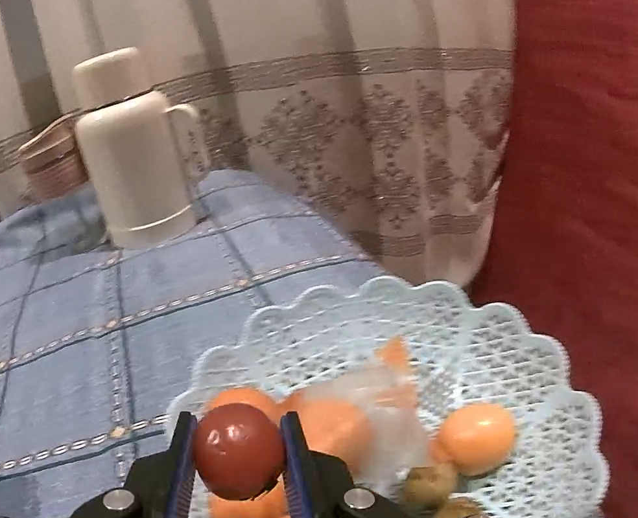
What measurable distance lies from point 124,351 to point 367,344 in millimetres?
196

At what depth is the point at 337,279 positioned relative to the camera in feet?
1.187

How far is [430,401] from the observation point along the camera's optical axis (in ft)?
0.761

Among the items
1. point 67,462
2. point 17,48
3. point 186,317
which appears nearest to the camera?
point 67,462

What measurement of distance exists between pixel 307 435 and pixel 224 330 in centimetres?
16.0

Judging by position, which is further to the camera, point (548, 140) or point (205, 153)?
point (548, 140)

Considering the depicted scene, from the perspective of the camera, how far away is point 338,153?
810 mm

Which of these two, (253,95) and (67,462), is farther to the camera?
(253,95)

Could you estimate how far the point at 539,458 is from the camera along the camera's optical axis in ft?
0.553

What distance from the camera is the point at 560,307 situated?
850mm

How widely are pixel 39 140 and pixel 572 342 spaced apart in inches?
43.07

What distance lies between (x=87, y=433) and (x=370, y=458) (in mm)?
193

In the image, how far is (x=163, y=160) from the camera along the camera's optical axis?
1.427ft

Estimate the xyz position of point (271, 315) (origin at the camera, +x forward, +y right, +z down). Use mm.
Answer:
(238, -28, 34)

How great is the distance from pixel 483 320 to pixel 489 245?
0.915 metres

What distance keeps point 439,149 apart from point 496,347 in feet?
2.372

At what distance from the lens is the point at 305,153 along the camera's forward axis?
686mm

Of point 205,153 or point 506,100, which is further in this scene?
point 506,100

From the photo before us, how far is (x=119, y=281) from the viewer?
37.7cm

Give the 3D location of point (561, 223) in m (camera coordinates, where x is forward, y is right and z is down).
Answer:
(0.839, 0.593, -0.110)

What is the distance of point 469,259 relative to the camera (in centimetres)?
102.4

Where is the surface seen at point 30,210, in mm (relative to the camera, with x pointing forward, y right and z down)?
(506, -444, -95)

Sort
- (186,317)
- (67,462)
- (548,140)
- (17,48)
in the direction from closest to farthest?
1. (67,462)
2. (186,317)
3. (17,48)
4. (548,140)
